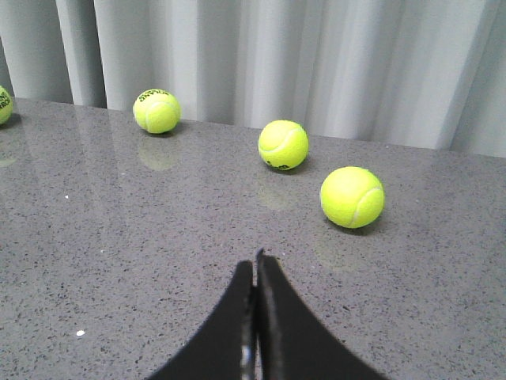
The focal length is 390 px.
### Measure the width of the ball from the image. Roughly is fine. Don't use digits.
seven centimetres

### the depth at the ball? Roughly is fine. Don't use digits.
forty centimetres

